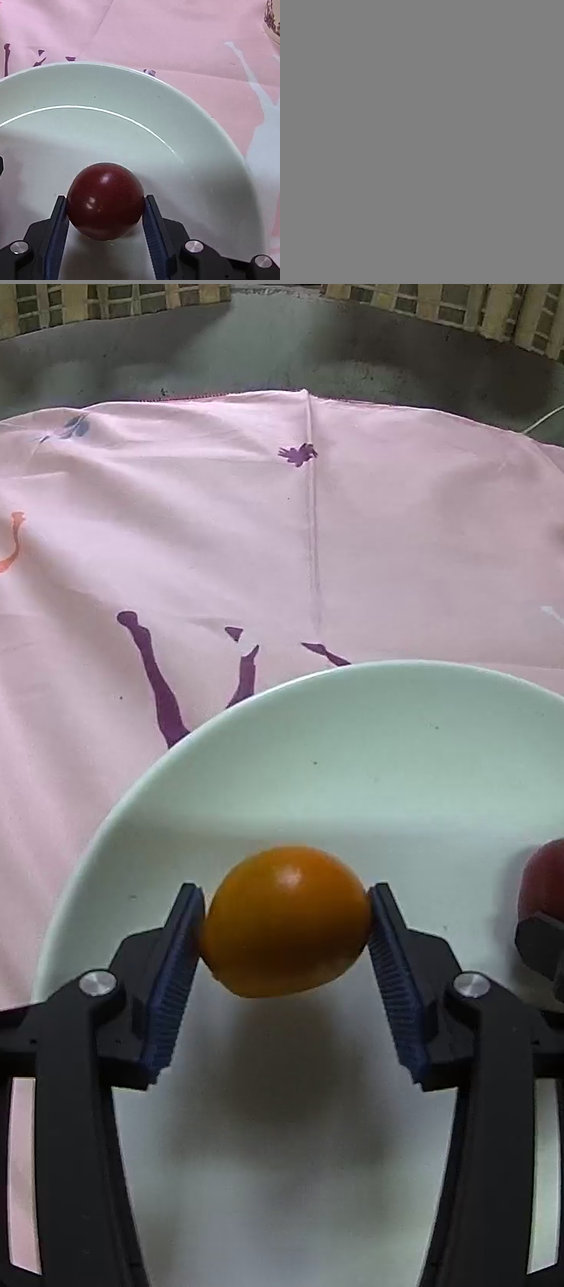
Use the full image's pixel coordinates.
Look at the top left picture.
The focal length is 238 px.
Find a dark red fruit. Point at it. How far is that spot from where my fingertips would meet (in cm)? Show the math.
Where the fingertips would meet: at (109, 207), depth: about 12.9 cm
Dark red fruit: at (106, 201), depth: about 10.6 cm
Forward = object depth - fingertip depth = 10.6 - 12.9 = -2.3 cm
Right of the fingertips: about -0.1 cm
Down from the fingertips: about -1.0 cm
Straight-line distance = sqrt(forward^2 + right^2 + down^2) = sqrt((-2.3)^2 + (-0.1)^2 + (-1.0)^2) = 2.5 cm
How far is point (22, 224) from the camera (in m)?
0.146
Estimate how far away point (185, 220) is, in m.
0.126
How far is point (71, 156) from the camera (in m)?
0.162
